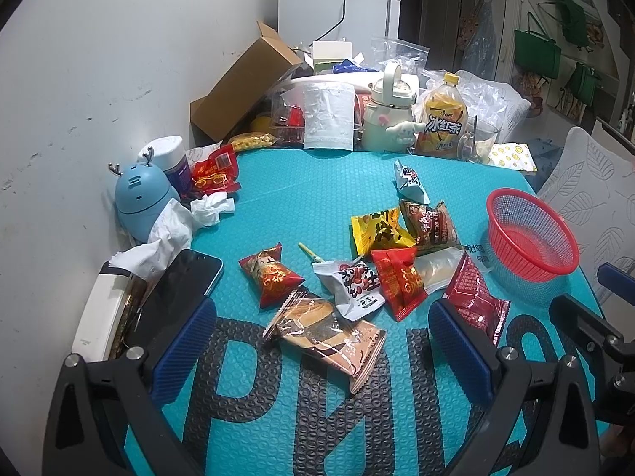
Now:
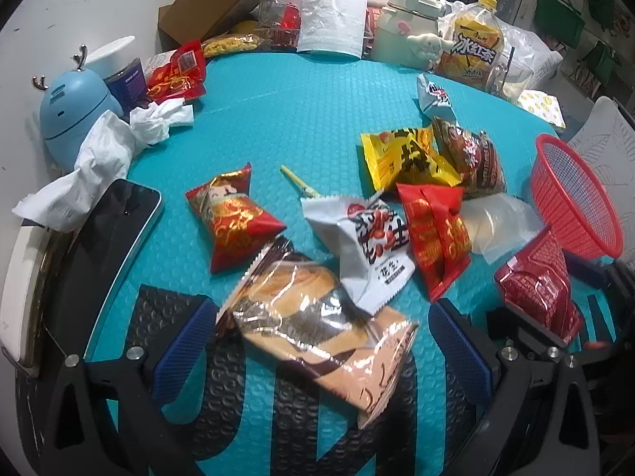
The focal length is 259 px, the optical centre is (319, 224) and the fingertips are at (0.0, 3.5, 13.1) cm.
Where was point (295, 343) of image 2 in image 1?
[311, 339]
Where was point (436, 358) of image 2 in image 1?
[403, 355]
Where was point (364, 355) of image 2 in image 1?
[350, 345]
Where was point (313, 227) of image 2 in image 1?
[320, 279]
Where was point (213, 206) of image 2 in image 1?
[261, 268]
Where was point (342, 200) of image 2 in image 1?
[336, 262]
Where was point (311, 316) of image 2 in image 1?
[320, 326]
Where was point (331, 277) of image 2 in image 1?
[331, 305]
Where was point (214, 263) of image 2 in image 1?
[262, 302]
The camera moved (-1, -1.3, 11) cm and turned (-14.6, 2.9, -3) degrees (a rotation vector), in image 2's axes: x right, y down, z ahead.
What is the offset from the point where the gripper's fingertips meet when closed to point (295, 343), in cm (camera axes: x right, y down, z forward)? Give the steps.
Match in image 1: (311, 339)
Lens distortion: small
Corrected for the turn = (311, 339) rotated by (14.6, -2.9, 3) degrees = (295, 266)
Parallax in y = 266 - 343 = -77 px
Pixels from centre = 266 - 224 = 42 px
Depth = (focal length × move down - pixels from centre × move ahead) / parallax = (259 × (-1.3) - 42 × 11) / (-77) = (-336.7 - 462) / (-77) = -798.7 / (-77) = 10.4 cm
Right of the camera ≈ -1.1 cm
Down from the camera ≈ 5.2 cm
Offset = (right, down, depth) - fingertips = (-1.1, 5.2, 10.4) - (0.0, 3.5, 13.1) = (-1.1, 1.7, -2.7) cm
Would the fingertips close on that exact spot? maybe
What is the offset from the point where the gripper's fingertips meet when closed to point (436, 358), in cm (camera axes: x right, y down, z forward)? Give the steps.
Match in image 1: (403, 355)
Lens distortion: large, but it has little effect on this depth
Corrected for the turn = (403, 355) rotated by (14.6, -2.9, 3) degrees = (377, 282)
Parallax in y = 282 - 358 = -76 px
Pixels from centre = 282 - 224 = 58 px
Depth = (focal length × move down - pixels from centre × move ahead) / parallax = (259 × (-1.3) - 58 × 11) / (-76) = (-336.7 - 638) / (-76) = -974.7 / (-76) = 12.8 cm
Right of the camera ≈ 7.0 cm
Down from the camera ≈ 8.0 cm
Offset = (right, down, depth) - fingertips = (7.0, 8.0, 12.8) - (0.0, 3.5, 13.1) = (7.0, 4.5, -0.3) cm
Would the fingertips close on that exact spot? no
